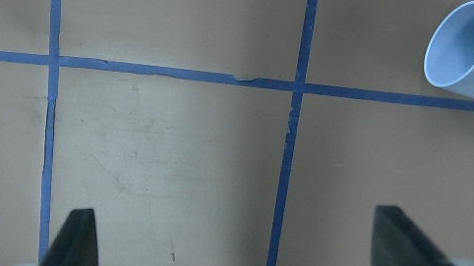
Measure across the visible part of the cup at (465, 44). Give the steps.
Physical size ≈ 7.8 cm
Opposite edges: (465, 3), (465, 95)
Size in the image = 95 − 3 = 92 px
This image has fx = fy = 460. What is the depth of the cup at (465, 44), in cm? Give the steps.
Distance from the camera = focal length × physical size / size in the image = 460 × 7.8 / 92 = 39.0 cm
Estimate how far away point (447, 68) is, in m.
0.407
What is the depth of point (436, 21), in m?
0.428
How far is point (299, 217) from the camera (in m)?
0.458
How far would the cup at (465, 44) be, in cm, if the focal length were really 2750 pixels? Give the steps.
Distance from the camera = focal length × physical size / size in the image = 2750 × 7.8 / 92 = 233.2 cm
